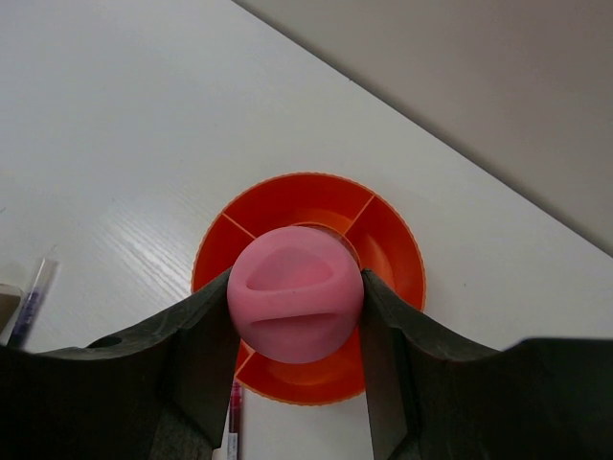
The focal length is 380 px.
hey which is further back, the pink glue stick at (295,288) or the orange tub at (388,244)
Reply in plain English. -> Out of the pink glue stick at (295,288) and the orange tub at (388,244), the one further from the camera is the orange tub.
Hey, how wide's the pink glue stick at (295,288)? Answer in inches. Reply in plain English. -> For the pink glue stick at (295,288), the width is 1.7 inches.
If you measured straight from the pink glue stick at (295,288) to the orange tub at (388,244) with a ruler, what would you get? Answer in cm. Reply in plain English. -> The distance separating the pink glue stick at (295,288) and the orange tub at (388,244) is roughly 17.5 centimetres.
